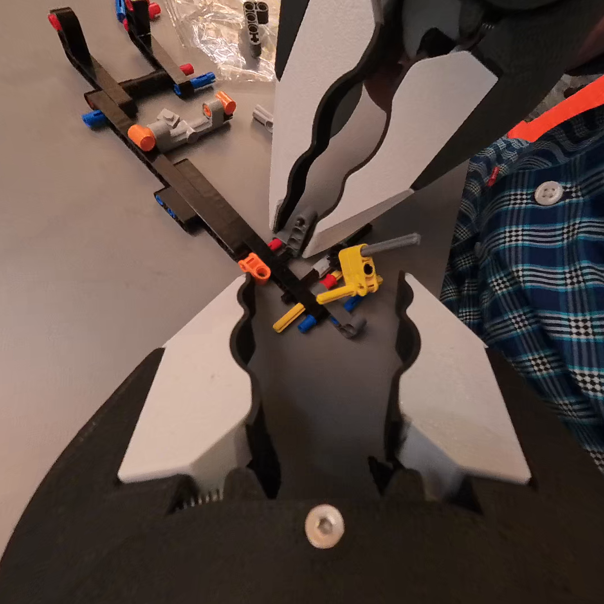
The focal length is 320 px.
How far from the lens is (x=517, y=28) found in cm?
8.6

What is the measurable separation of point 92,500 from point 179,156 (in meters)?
0.15

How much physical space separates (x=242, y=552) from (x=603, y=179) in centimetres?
16.0

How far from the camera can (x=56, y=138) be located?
0.15 metres

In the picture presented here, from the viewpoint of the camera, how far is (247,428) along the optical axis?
0.230 feet

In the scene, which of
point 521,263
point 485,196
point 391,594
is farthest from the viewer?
point 485,196

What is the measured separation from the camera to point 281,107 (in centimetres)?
12.6

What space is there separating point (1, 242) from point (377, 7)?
16.0cm

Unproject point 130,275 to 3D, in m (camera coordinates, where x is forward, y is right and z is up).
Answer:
(0.142, -0.073, 0.011)

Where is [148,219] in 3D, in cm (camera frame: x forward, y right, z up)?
(15.2, -7.0, 3.8)

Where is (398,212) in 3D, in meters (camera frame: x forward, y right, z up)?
(0.199, 0.063, 0.057)

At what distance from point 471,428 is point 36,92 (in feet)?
0.72

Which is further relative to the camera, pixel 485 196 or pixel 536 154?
pixel 485 196

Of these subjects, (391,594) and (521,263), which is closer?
(391,594)

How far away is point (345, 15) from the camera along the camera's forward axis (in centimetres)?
10.3

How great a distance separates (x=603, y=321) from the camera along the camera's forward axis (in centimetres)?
10.5

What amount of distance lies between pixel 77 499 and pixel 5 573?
0.01 m

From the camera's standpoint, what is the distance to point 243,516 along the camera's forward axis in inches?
1.99

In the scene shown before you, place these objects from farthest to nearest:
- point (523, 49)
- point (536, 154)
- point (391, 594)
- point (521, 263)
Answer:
point (536, 154) > point (521, 263) > point (523, 49) > point (391, 594)

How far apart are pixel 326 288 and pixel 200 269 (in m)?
0.06

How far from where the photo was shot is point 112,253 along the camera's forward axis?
143 millimetres

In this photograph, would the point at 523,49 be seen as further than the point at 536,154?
No

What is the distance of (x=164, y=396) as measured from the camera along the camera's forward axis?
3.07 inches
